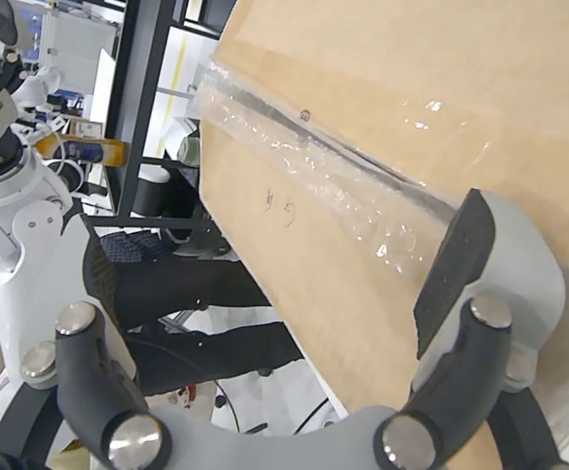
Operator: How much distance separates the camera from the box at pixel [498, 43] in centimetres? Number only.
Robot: 12.1
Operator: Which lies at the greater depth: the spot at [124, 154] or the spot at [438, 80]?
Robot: spot at [124, 154]
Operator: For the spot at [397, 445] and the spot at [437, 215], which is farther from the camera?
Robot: spot at [437, 215]
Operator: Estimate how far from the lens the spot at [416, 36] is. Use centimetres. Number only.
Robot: 14.9
